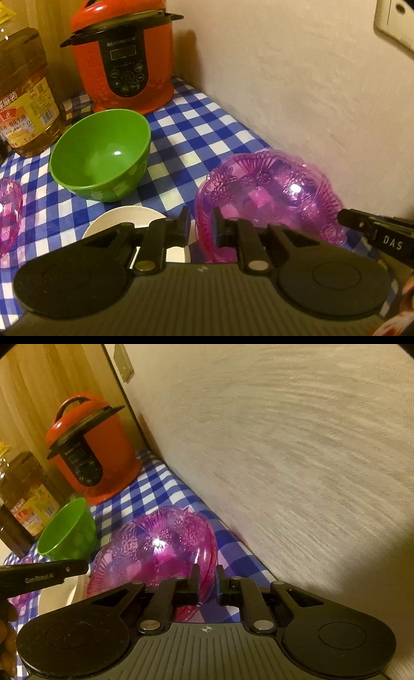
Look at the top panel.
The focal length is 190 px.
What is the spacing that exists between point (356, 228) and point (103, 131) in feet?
1.170

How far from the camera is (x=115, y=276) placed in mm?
50

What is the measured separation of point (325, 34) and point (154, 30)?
268 millimetres

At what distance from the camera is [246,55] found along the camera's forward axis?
290 mm

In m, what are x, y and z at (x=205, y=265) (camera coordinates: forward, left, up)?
(0.061, -0.001, -0.036)

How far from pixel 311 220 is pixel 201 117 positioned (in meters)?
0.278

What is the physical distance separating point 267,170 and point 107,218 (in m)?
0.208

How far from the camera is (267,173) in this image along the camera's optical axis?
249mm

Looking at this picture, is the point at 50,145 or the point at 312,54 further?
the point at 50,145

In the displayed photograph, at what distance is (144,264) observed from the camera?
0.060 metres

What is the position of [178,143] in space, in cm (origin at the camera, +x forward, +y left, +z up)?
(33.2, 4.1, 3.5)

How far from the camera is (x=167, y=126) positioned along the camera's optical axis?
36.3 cm

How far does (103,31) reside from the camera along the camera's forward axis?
22.6 centimetres

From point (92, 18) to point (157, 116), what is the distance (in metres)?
0.242

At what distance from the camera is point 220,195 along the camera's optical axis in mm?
231

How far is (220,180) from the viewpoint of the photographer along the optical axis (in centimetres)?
23.1

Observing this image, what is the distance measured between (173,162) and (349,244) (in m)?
0.302

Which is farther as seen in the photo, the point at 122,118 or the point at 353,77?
the point at 122,118

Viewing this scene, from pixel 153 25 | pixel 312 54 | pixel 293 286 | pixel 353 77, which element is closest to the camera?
pixel 293 286

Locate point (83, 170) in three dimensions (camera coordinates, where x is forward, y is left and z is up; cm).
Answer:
(26.1, 18.4, -1.0)

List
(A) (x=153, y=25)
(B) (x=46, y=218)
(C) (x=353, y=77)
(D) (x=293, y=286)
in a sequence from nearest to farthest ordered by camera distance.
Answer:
(D) (x=293, y=286) < (C) (x=353, y=77) < (B) (x=46, y=218) < (A) (x=153, y=25)

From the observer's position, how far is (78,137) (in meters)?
0.254

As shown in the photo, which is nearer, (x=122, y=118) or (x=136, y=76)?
(x=122, y=118)
